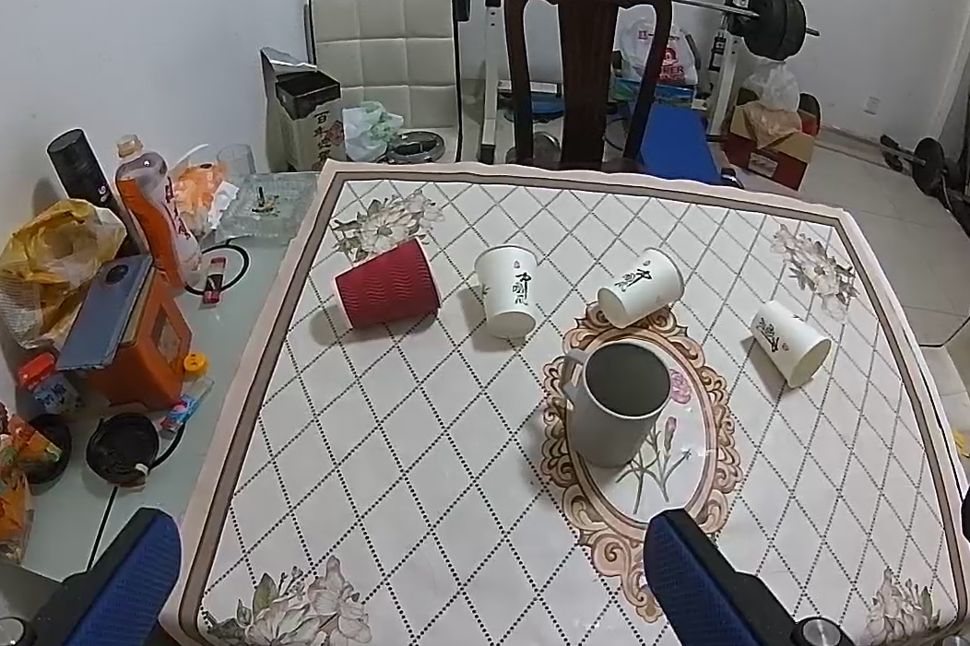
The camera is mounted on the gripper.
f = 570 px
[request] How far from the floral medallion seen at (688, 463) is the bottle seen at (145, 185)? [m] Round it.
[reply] About 0.68 m.
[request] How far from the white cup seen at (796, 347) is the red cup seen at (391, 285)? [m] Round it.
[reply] About 0.46 m.
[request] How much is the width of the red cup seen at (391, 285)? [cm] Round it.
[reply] About 10 cm.
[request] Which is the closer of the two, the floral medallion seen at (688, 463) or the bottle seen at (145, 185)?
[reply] The floral medallion.
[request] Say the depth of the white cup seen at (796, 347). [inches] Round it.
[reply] About 21 in.
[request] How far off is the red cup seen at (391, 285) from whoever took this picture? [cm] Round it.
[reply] About 61 cm.
